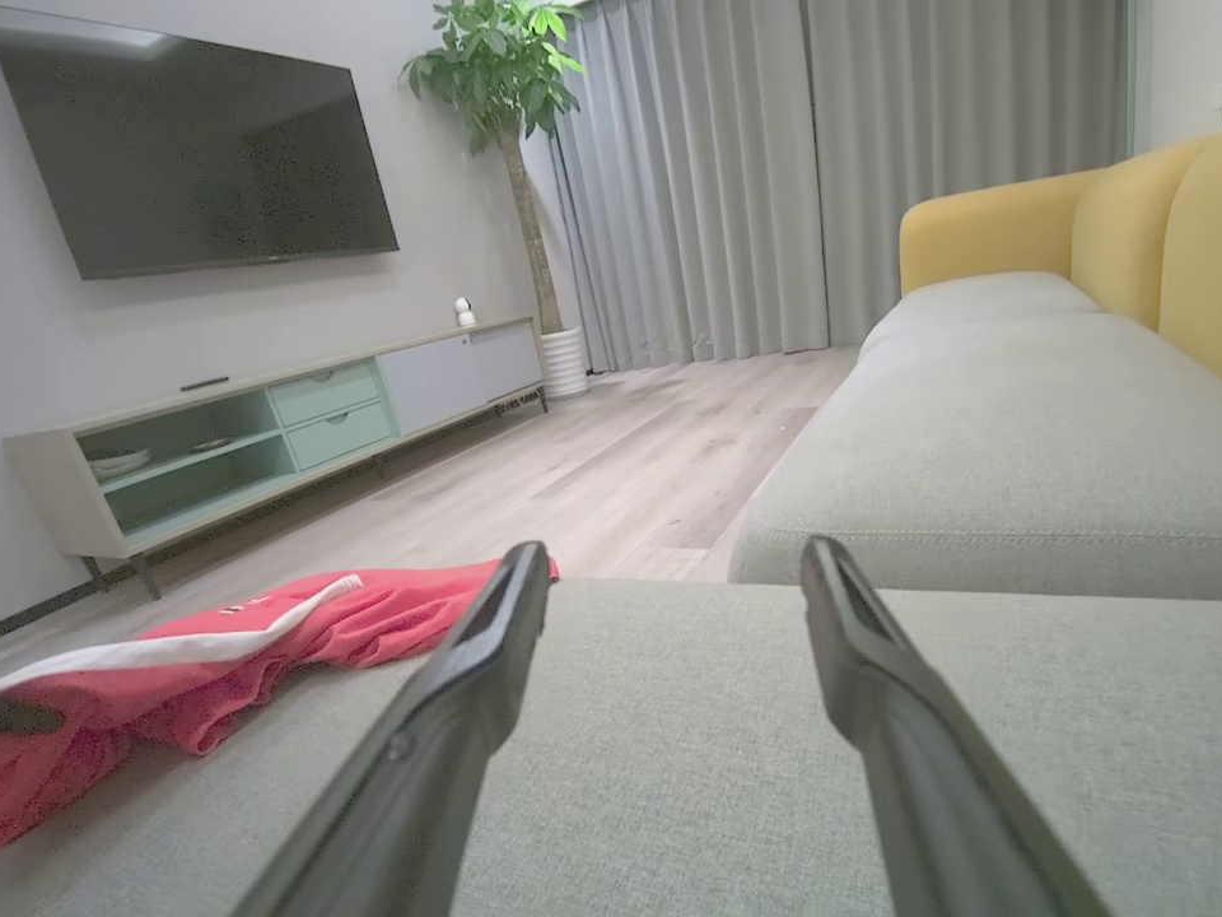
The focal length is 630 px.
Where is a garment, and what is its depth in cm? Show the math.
Location: (159, 689)
Endpoints: (138, 638), (190, 753)
Size in the image = √((190 − 138)² + (753 − 638)²) = 126 px
Actual size ≈ 7.6 cm
Depth = focal length × actual size / size in the image = 630 × 7.6 / 126 = 38.0 cm
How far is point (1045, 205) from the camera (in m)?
2.286
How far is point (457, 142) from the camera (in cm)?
318.1
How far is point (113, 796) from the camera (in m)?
0.346
